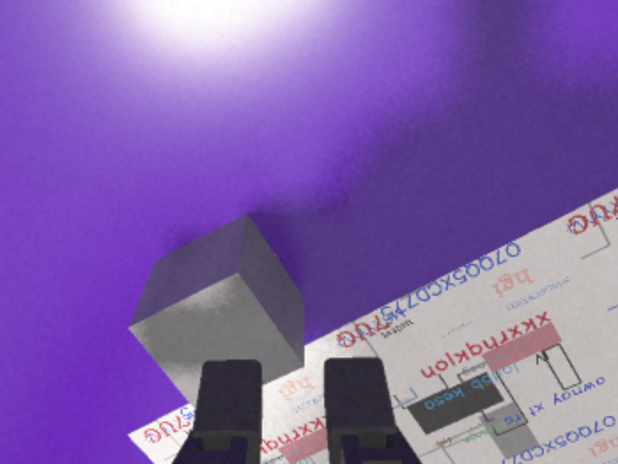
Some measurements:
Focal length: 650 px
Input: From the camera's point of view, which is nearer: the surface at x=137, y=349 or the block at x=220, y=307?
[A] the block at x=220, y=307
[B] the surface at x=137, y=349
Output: [A]
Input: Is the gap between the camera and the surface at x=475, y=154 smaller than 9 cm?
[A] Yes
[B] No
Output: [B]
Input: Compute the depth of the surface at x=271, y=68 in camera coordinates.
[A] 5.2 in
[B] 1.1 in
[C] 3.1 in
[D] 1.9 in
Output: [A]
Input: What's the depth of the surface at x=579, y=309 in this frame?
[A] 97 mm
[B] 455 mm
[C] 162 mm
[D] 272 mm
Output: [C]
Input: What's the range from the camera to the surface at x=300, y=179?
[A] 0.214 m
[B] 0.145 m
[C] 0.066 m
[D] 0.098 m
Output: [B]
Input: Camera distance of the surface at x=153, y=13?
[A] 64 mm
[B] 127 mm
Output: [B]
